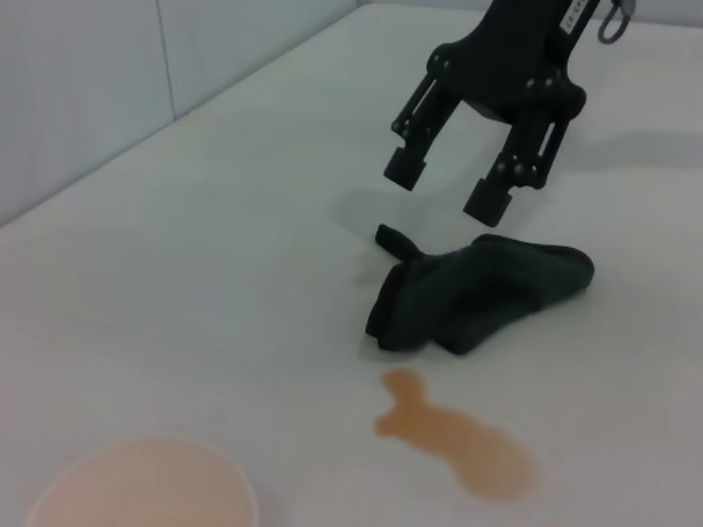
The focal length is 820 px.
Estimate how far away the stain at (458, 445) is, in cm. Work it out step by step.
Actual span ≈ 7.7 cm
Opposite edges: (391, 400), (526, 491)
Apparent span = √((526 - 391)² + (491 - 400)²) = 163 px
Depth = focal length · actual span / apparent span = 820 · 7.7 / 163 = 38.7 cm
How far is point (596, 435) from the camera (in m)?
0.39
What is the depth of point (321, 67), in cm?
84.7
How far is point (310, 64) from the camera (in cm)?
85.2
